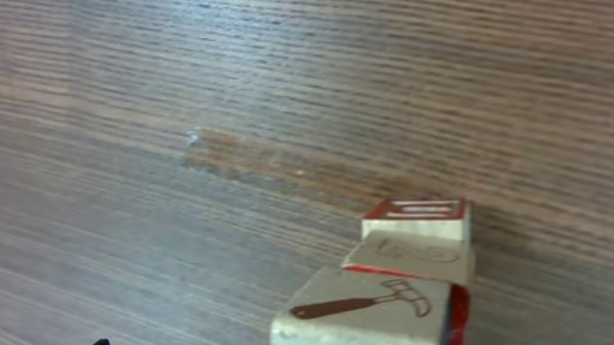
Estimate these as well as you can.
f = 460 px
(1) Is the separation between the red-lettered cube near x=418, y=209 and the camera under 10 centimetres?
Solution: No
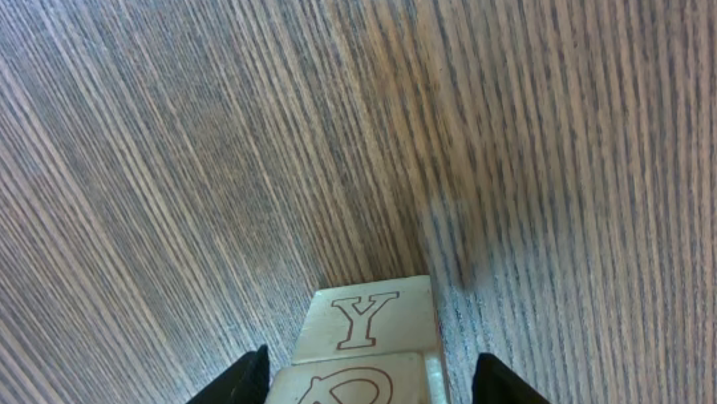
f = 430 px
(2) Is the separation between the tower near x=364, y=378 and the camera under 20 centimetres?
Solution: Yes
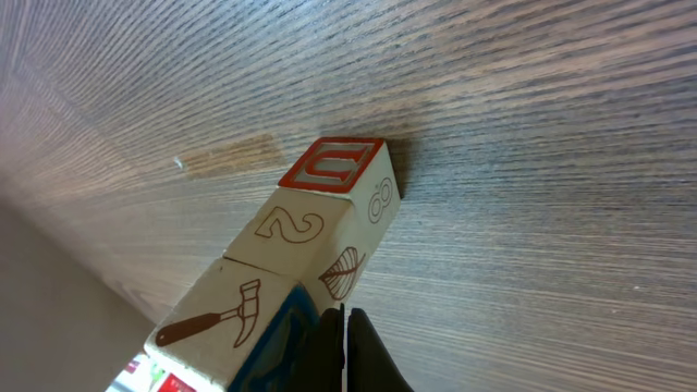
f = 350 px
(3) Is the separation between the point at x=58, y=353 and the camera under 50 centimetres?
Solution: No
